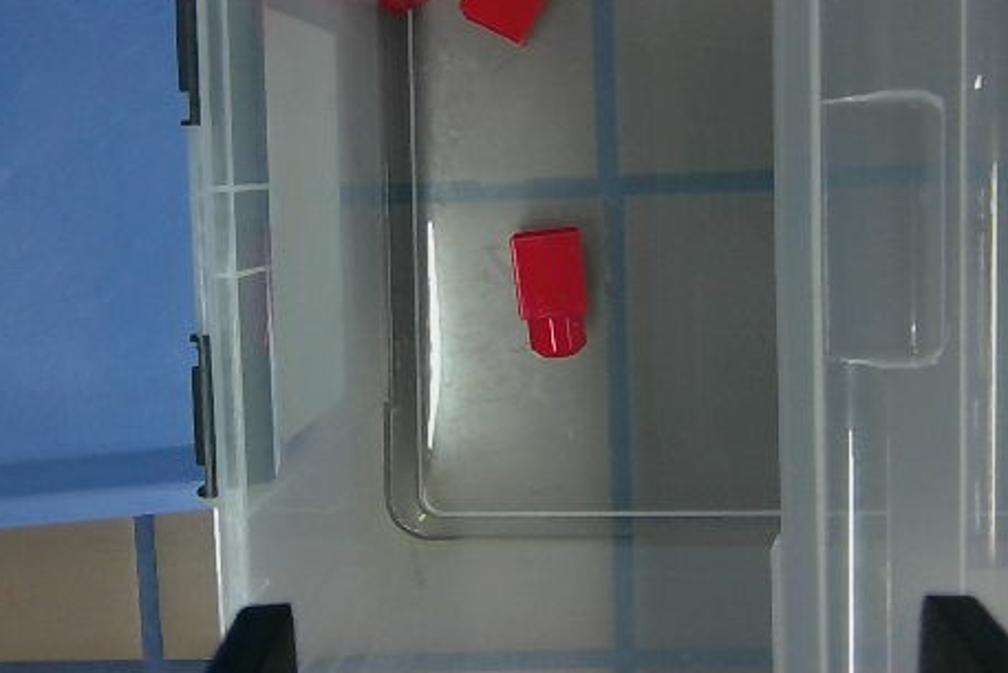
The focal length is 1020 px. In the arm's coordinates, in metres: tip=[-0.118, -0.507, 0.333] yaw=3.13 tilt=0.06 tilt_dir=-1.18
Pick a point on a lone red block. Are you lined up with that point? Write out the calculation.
Lone red block: pixel (552, 287)
Going straight down, the gripper lands at: (571, 342)
Offset right in the picture ~ -0.008 m
Offset up in the picture ~ 0.026 m
Picture right, in the arm's axes = (cos(yaw), sin(yaw)) = (cos(3.13), sin(3.13)) = (-1.000, 0.012)
Picture up, in the arm's axes = (-sin(yaw), cos(yaw)) = (-0.012, -1.000)
Move = offset right * picture right + offset up * picture up = -0.008 * (-1.000, 0.012) + 0.026 * (-0.012, -1.000) = (0.008, -0.026) m
Goal = tip + move = (-0.118, -0.507) + (0.008, -0.026) = (-0.110, -0.533) m
Distance to move = sqrt(0.008**2 + (-0.026)**2) = 0.027 m
Lined up (within 0.02 m)? 0.027 >= 0.02, so no
